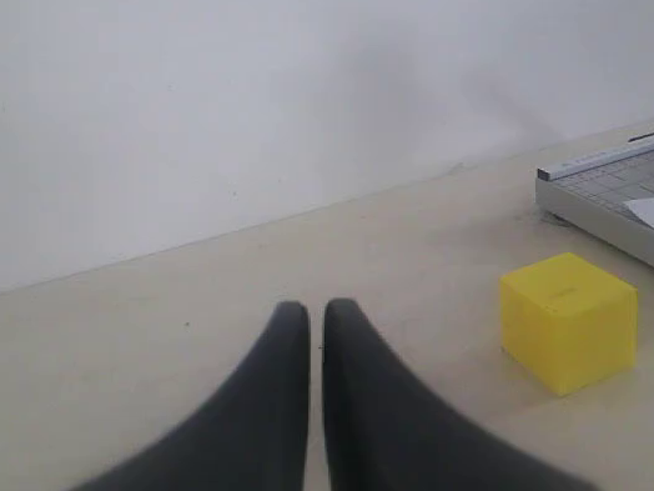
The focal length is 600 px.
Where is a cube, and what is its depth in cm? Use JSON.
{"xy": [568, 322], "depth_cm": 37.3}
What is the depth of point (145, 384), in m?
0.459
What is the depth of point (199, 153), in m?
0.658
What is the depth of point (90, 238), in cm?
66.2
